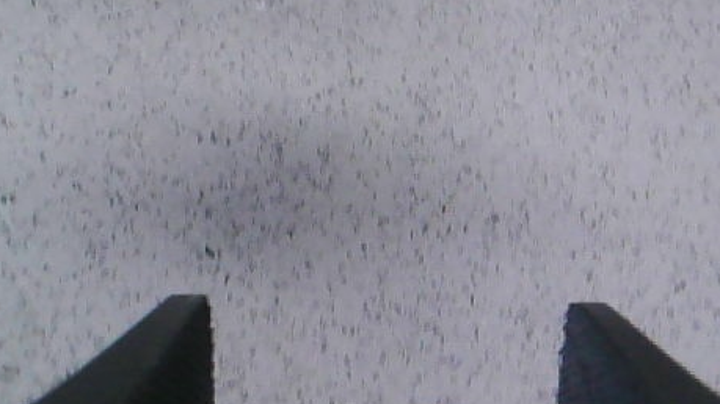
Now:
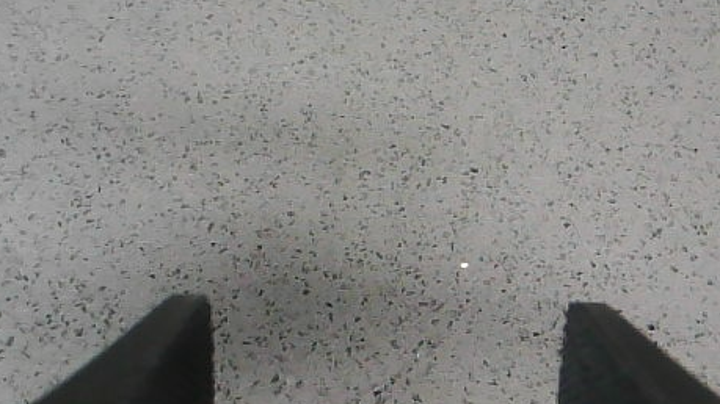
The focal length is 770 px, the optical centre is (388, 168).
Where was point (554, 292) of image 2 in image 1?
hidden
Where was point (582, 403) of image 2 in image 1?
on the gripper
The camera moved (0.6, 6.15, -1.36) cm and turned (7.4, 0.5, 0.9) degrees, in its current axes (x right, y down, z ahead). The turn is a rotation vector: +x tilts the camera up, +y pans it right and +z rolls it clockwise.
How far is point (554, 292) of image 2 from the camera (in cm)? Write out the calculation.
Same point in image 1: hidden, so can't triangulate
Depth ≈ 30.9 cm
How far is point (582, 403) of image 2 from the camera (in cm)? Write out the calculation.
Same point in image 1: it moves with the camera, so can't triangulate
Depth ≈ 10.7 cm
